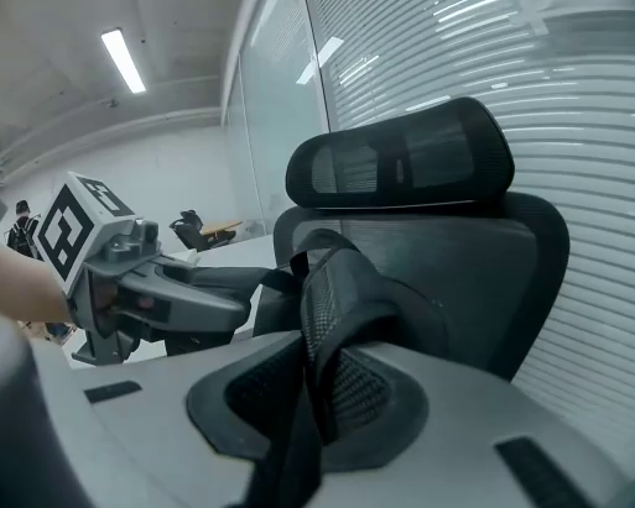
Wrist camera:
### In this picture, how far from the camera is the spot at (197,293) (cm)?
13

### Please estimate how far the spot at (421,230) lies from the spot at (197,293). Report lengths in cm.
29

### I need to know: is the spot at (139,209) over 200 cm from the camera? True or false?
True.

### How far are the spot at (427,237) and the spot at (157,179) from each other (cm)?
443

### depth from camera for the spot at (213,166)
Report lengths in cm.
316

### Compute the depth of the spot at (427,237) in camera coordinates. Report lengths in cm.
26

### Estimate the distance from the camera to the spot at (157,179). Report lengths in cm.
281

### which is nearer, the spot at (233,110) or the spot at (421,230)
spot at (421,230)

